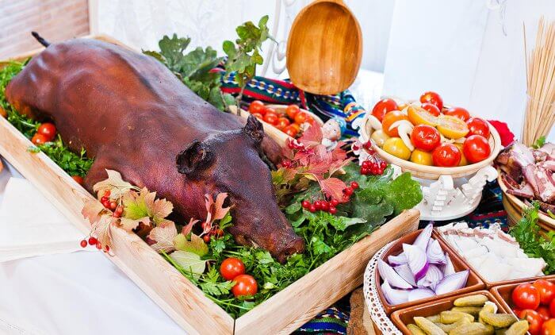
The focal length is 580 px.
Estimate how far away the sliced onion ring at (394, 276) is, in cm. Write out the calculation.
Opposite edges: (379, 259), (411, 289)
Physical size: about 7.9 cm
Size in pixels = sqrt((411 - 379)^2 + (289 - 259)^2) = 44 px
Distance from the camera = focal length * physical size / size in pixels = 580 * 7.9 / 44 = 104.1 cm
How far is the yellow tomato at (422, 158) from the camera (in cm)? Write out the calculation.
Opposite edges: (410, 155), (432, 161)
Physical size: about 5.4 cm
Size in pixels = sqrt((432 - 410)^2 + (161 - 155)^2) = 23 px
Distance from the camera = focal length * physical size / size in pixels = 580 * 5.4 / 23 = 136.2 cm
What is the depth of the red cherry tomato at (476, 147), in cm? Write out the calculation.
Opposite edges: (461, 149), (491, 149)
Physical size: about 7.1 cm
Size in pixels = 491 - 461 = 30 px
Distance from the camera = focal length * physical size / size in pixels = 580 * 7.1 / 30 = 137.3 cm
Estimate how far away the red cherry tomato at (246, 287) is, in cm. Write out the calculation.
Opposite edges: (231, 287), (258, 287)
Physical size: about 4.9 cm
Size in pixels = 258 - 231 = 27 px
Distance from the camera = focal length * physical size / size in pixels = 580 * 4.9 / 27 = 105.3 cm
